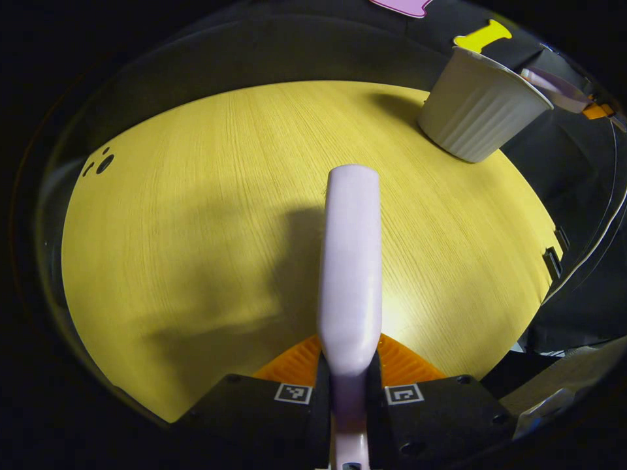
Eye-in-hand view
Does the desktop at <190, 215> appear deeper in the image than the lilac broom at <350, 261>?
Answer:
yep
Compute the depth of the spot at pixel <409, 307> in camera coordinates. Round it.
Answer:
~17 centimeters
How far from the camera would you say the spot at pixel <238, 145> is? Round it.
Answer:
~22 centimeters
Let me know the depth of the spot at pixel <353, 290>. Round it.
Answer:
~10 centimeters
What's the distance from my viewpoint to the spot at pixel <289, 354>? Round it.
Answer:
~10 centimeters
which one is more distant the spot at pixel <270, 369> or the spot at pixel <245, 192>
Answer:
the spot at pixel <245, 192>
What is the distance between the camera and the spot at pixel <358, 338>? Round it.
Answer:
~9 centimeters
